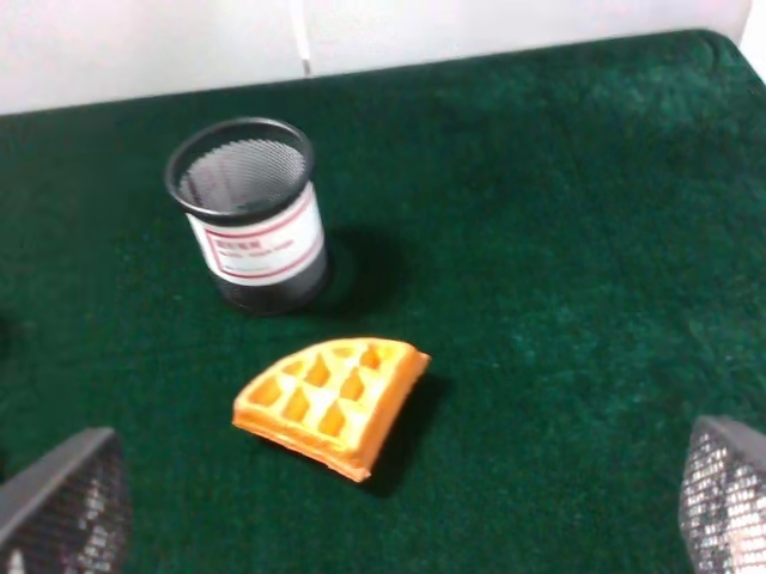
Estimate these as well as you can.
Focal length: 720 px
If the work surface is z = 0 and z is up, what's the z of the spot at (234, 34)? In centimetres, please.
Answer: Approximately 4.6 centimeters
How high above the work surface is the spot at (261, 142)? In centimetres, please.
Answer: Approximately 8.3 centimeters
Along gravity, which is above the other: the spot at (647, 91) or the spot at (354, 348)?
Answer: The spot at (354, 348)
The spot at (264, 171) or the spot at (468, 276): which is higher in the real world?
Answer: The spot at (264, 171)
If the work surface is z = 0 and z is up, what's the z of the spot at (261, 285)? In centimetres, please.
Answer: Approximately 3.1 centimeters
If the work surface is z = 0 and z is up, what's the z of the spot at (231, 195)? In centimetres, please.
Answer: Approximately 4.5 centimeters
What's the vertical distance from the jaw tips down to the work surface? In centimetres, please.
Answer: Approximately 26.6 centimeters
